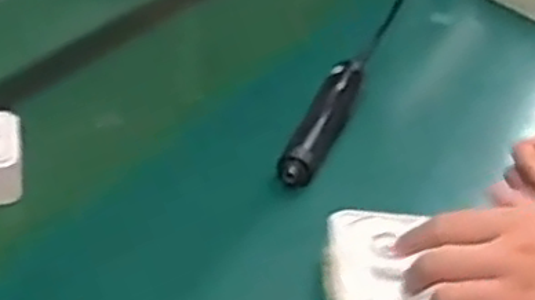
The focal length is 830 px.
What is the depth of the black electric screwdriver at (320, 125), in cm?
83.7
